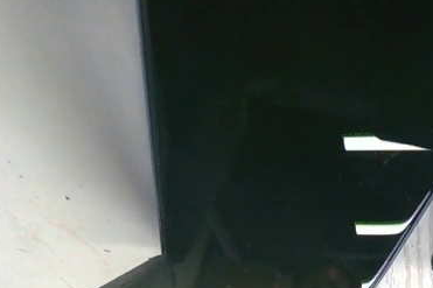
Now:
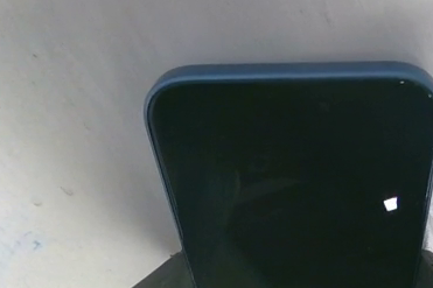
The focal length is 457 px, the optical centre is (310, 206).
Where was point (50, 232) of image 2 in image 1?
out of view
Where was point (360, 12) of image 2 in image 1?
out of view
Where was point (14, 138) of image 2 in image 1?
out of view
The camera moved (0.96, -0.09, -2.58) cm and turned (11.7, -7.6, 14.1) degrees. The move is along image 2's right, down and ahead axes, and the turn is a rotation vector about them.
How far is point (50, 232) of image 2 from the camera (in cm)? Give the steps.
In image 1: out of view, so can't triangulate
Depth by eye ≈ 14.4 cm
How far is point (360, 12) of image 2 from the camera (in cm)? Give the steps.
In image 1: out of view, so can't triangulate
Depth by eye ≈ 10.0 cm
